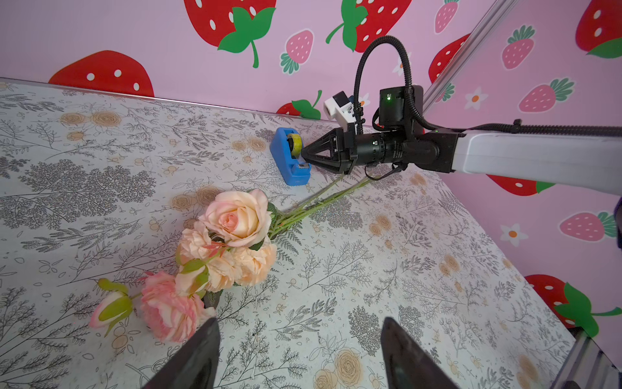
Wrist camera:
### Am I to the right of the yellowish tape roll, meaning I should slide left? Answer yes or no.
Yes

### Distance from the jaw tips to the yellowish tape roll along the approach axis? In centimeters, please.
38.1 cm

